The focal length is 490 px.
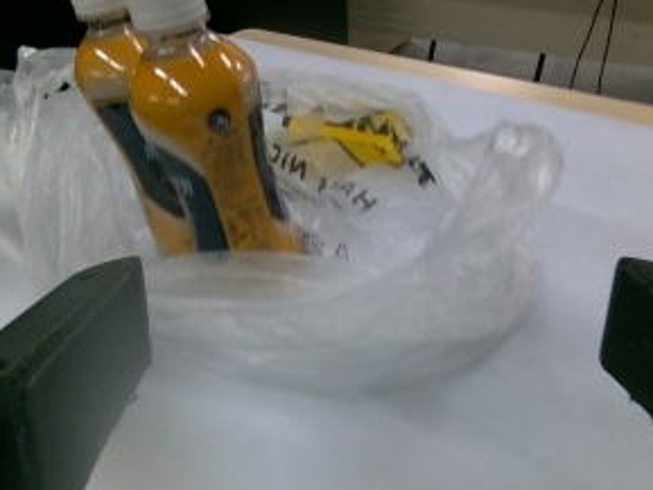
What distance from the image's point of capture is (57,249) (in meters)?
0.317

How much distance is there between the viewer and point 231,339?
0.248 meters

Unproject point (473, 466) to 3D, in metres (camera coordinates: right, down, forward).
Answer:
(0.058, 0.088, 0.194)

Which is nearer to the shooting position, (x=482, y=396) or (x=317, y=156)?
(x=482, y=396)

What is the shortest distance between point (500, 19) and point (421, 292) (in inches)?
56.48

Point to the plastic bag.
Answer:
(484,267)

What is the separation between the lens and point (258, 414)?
0.226 m

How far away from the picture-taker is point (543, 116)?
38.7 centimetres

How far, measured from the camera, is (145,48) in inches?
8.15

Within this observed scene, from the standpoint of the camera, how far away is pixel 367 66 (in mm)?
500

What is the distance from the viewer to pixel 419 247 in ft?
0.927

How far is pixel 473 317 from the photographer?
0.244 meters

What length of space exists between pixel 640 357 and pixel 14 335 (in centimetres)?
10.0

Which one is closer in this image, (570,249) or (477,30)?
(570,249)

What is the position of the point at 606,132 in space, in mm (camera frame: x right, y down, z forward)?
(207, -83, 359)

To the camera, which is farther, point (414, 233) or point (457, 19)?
point (457, 19)

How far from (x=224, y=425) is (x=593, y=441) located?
156 mm

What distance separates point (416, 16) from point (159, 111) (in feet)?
5.133
